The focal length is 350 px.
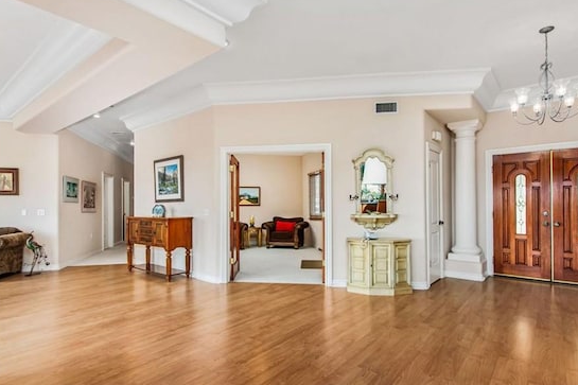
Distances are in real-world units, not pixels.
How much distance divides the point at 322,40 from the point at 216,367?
3.19 meters

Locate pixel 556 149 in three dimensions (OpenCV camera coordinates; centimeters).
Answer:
(392, -64, 505)

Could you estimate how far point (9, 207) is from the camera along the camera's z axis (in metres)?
6.25

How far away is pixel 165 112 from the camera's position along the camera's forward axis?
5949 mm

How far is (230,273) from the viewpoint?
17.1 ft

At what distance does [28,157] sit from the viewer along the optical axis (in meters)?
6.37

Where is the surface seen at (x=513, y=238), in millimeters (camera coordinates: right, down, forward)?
(3528, 716, 5408)

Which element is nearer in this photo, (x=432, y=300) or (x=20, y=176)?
(x=432, y=300)

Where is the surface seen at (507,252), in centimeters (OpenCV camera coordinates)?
(346, 96, 546)

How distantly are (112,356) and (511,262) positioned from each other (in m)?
5.56

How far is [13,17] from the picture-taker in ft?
10.7

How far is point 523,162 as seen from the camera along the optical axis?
5341mm

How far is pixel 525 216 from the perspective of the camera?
5314 millimetres

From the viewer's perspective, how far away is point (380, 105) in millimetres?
4793

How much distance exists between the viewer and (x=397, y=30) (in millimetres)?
3451

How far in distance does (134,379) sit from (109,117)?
554 cm

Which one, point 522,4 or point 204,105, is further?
point 204,105

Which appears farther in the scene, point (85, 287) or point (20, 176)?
point (20, 176)

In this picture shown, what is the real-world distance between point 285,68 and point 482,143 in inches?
140

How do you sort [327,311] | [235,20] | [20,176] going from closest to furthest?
[235,20] → [327,311] → [20,176]

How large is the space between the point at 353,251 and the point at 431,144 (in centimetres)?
192

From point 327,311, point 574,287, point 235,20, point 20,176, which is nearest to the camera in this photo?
point 235,20

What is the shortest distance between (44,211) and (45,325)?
147 inches
